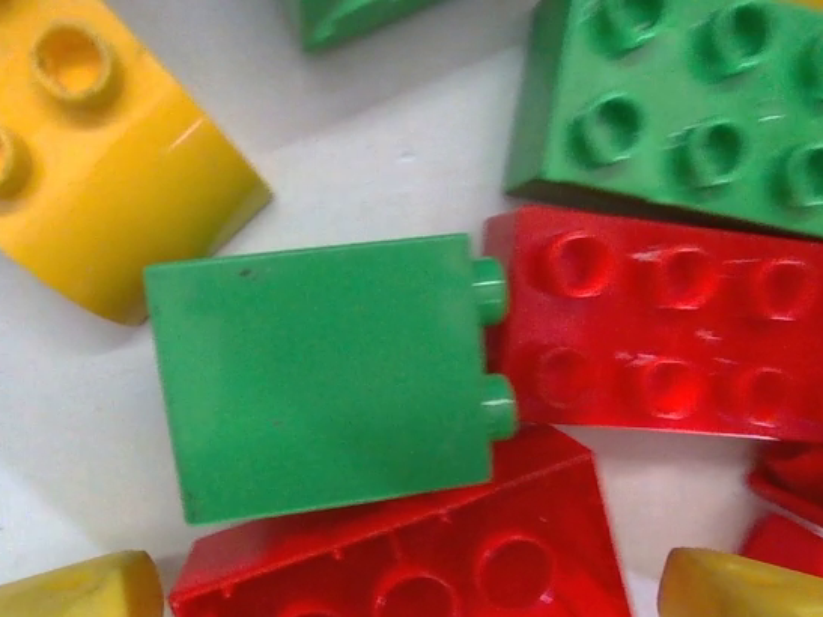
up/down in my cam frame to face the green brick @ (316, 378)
up
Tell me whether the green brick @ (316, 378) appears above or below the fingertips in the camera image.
above
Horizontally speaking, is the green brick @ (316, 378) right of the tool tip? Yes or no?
no
